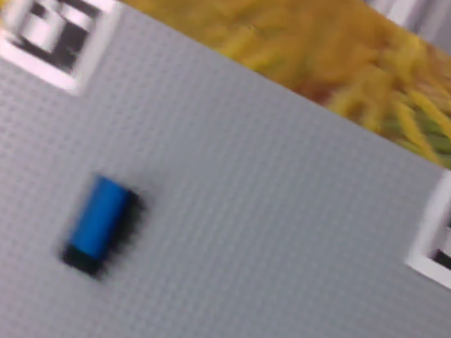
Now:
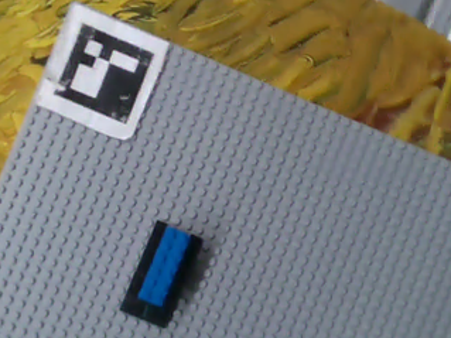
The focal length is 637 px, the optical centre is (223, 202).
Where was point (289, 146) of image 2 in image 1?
[230, 112]
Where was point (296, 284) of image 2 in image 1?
[226, 246]
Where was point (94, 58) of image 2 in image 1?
[48, 12]
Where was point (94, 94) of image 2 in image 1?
[47, 47]
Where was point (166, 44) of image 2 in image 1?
[117, 3]
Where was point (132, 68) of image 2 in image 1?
[83, 24]
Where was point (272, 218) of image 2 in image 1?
[208, 180]
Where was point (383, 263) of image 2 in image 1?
[313, 233]
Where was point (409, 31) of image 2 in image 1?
[352, 11]
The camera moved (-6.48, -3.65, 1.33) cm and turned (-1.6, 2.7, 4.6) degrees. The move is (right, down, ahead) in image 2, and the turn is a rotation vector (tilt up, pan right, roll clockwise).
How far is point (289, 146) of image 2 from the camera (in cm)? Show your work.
Match in image 1: (230, 112)
Lens distortion: small
Corrected for the turn = (230, 112) rotated by (1.6, -2.7, -4.6) degrees = (192, 95)
Disparity in x = 192 - 289 = -97 px
Pixels from centre = 192 - 223 = -31 px
Depth = (focal length * move right - pixels from centre * move ahead) / disparity = (637 * (-6.48) - (-31) * 1.33) / (-97) = (-4127.76 - (-41.23)) / (-97) = -4086.53 / (-97) = 42.1 cm
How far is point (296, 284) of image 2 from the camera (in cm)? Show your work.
Match in image 1: (226, 246)
Lens distortion: small
Corrected for the turn = (226, 246) rotated by (1.6, -2.7, -4.6) degrees = (199, 229)
Disparity in x = 199 - 296 = -97 px
Pixels from centre = 199 - 223 = -24 px
Depth = (focal length * move right - pixels from centre * move ahead) / disparity = (637 * (-6.48) - (-24) * 1.33) / (-97) = (-4127.76 - (-31.92)) / (-97) = -4095.84 / (-97) = 42.2 cm
